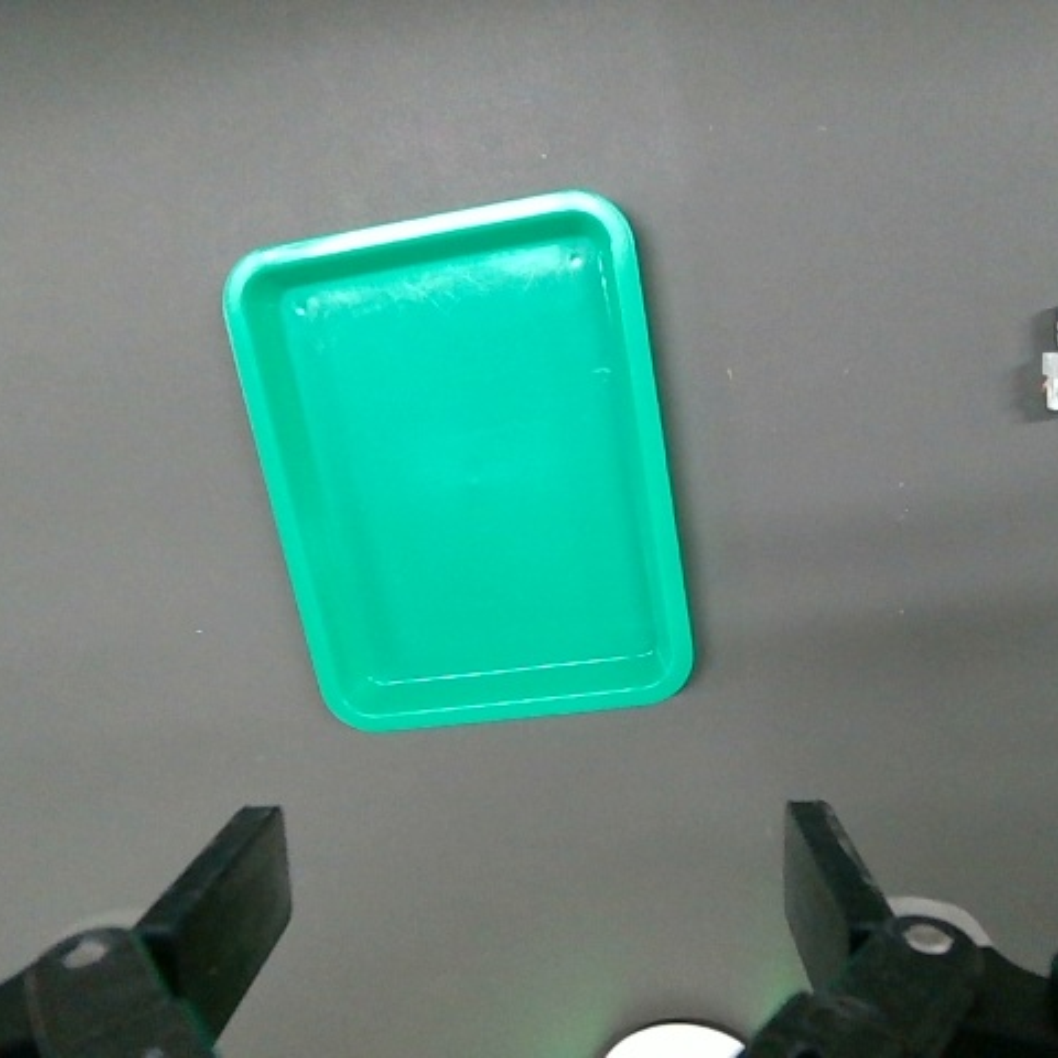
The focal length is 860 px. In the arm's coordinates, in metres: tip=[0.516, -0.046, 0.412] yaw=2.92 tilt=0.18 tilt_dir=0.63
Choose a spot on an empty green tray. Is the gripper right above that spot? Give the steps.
Empty green tray: at (459, 461)
Where the gripper would land: (650, 498)
Gap right in the picture ≈ -0.132 m
Gap up in the picture ≈ 0.020 m
Picture right, in the arm's axes = (cos(yaw), sin(yaw)) = (cos(2.92), sin(2.92)) = (-0.976, 0.220)
Picture up, in the arm's axes = (-sin(yaw), cos(yaw)) = (-0.220, -0.976)
Move = gap right * picture right + gap up * picture up = -0.132 * (-0.976, 0.220) + 0.020 * (-0.220, -0.976) = (0.124, -0.049) m
Goal = tip + move = (0.516, -0.046) + (0.124, -0.049) = (0.640, -0.095) m
Distance to move = sqrt(0.124^2 + (-0.049)^2) = 0.133 m
Lined up (within 0.02 m)? 0.133 >= 0.02, so no
